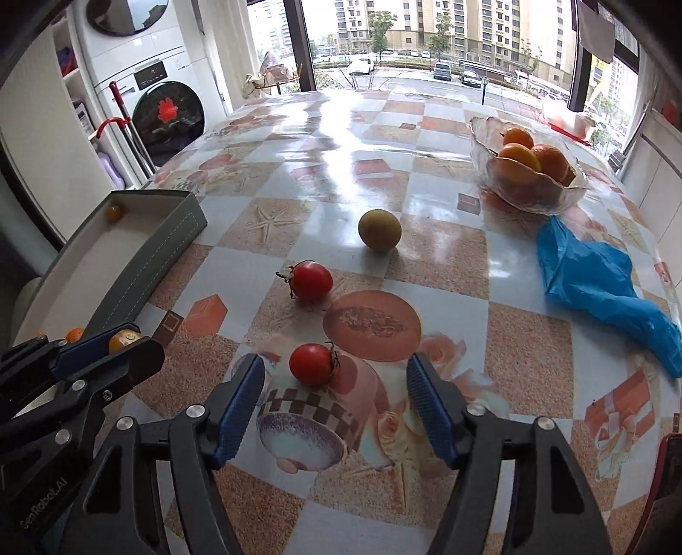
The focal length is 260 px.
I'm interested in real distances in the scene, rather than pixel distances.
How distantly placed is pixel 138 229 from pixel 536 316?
1.188 feet

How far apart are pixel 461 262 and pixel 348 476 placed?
13.8 centimetres

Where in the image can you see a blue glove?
(596, 277)

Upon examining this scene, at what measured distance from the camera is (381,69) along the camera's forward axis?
289.3 centimetres

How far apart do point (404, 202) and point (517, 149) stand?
0.344 ft

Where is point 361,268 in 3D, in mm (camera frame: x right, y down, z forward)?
(17, -15, 159)

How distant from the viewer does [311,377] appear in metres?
0.113

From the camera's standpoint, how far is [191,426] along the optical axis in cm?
6.3

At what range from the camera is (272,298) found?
154mm

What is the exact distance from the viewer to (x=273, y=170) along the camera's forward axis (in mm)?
243

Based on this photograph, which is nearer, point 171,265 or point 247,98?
point 171,265

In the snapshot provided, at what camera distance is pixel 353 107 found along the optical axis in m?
0.342

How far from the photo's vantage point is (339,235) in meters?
0.178

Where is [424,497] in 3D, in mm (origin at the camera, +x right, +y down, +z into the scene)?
(40, 91, 85)

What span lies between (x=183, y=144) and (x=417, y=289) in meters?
1.502

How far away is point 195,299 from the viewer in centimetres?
16.1

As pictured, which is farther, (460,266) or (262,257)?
(262,257)

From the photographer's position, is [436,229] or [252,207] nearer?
[436,229]
